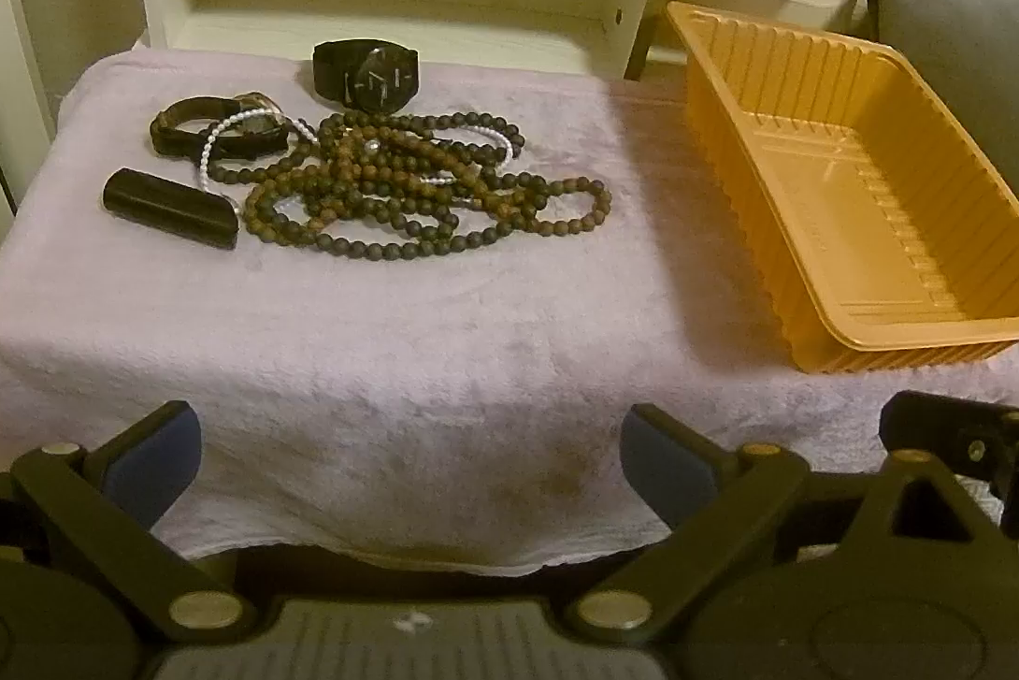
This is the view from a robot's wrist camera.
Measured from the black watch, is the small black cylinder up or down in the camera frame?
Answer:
down
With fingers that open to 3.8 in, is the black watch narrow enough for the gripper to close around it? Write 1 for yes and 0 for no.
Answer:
1
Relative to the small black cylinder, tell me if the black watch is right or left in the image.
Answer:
right
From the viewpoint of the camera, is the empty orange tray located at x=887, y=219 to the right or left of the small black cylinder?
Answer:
right
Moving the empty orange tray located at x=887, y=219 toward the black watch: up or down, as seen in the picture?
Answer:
up
